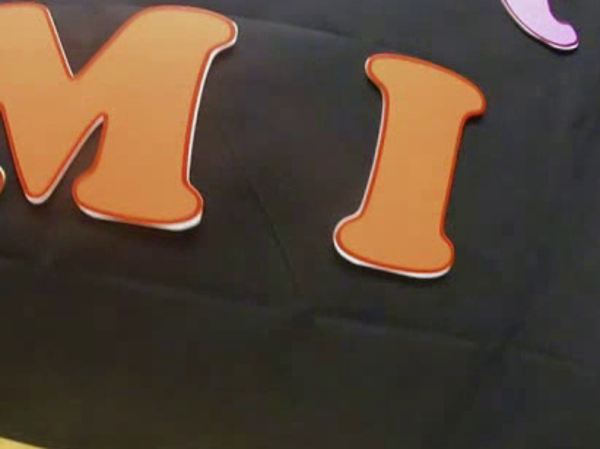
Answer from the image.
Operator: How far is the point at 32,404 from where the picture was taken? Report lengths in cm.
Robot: 50.4
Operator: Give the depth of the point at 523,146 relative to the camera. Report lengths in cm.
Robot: 59.0
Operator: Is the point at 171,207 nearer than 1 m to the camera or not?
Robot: yes
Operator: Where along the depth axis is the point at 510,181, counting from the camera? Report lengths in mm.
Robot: 585
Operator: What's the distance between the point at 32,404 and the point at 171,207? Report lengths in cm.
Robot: 35.4
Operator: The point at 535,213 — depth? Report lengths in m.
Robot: 0.589
